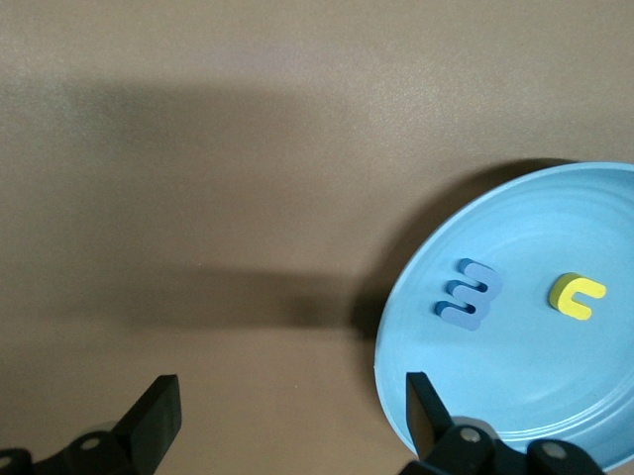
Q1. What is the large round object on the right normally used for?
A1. Holding or serving food

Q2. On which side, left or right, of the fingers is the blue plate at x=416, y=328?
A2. Right.

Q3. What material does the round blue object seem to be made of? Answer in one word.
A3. Plastic

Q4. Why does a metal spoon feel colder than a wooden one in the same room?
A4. Metal conducts heat away from your hand faster than wood does.

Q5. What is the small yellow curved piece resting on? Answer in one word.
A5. Plate

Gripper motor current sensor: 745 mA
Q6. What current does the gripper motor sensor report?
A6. 745 mA

